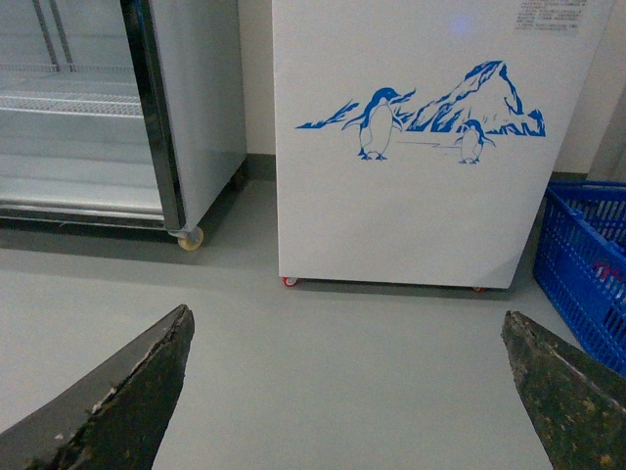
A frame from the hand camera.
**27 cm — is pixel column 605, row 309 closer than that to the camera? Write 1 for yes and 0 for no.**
0

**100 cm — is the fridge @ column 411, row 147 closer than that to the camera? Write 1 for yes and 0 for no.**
1

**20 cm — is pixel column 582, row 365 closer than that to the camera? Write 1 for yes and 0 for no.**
1

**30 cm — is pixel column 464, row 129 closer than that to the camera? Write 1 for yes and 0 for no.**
0

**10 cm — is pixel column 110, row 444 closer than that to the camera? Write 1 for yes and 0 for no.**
1

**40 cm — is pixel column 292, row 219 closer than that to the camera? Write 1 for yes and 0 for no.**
0

